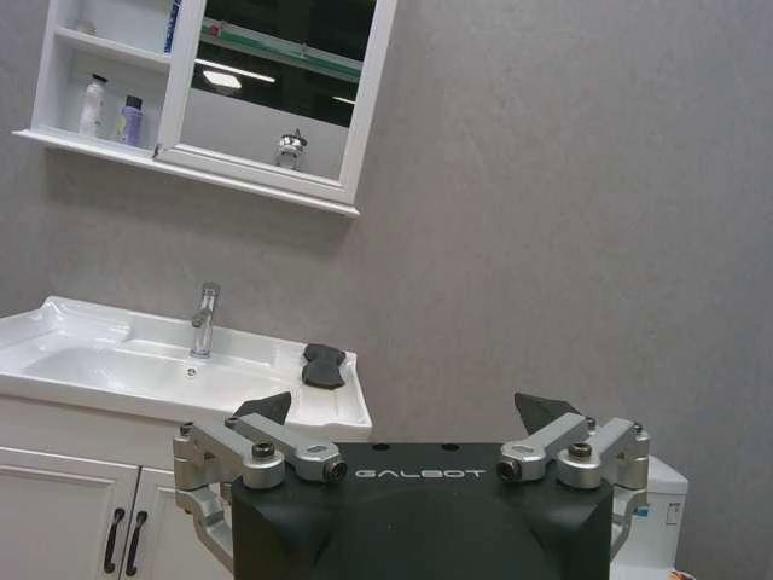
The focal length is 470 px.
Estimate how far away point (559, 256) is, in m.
1.335
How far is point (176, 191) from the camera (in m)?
1.187
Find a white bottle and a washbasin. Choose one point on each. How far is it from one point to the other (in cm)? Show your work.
White bottle: at (89, 126), depth ~ 108.3 cm
Washbasin: at (79, 353), depth ~ 103.5 cm
Offset across the image ~ 52.3 cm
Depth offset = 108.3 - 103.5 = 4.8 cm
Total distance = sqrt(offset across the image**2 + depth offset**2) = sqrt(52.3**2 + 4.8**2) = 52.5 cm
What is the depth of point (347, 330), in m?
1.287
